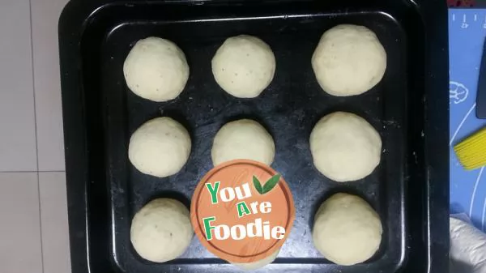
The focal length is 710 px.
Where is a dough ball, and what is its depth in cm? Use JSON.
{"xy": [348, 60], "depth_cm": 64.3}
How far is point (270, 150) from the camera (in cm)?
66.8
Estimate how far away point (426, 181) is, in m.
0.644
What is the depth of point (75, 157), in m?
0.669
